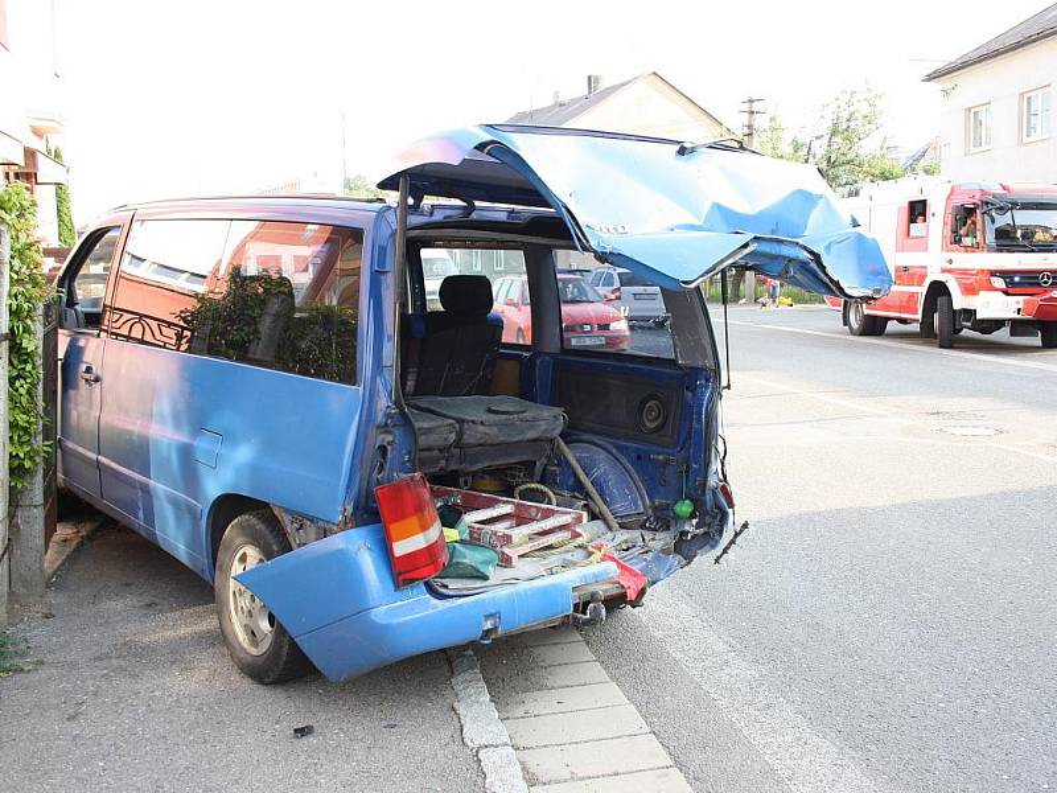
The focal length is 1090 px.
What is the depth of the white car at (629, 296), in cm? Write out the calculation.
Endpoints: (600, 267), (662, 325)
Physical size: about 41.4 cm
Apparent size = sqrt((662 - 600)^2 + (325 - 267)^2) = 85 px
Depth = focal length * physical size / apparent size = 1090 * 41.4 / 85 = 530.9 cm
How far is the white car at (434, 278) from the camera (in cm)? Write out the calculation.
Endpoints: (434, 248), (440, 309)
Physical size: about 30.9 cm
Apparent size = sqrt((440 - 434)^2 + (309 - 248)^2) = 61 px
Depth = focal length * physical size / apparent size = 1090 * 30.9 / 61 = 552.1 cm
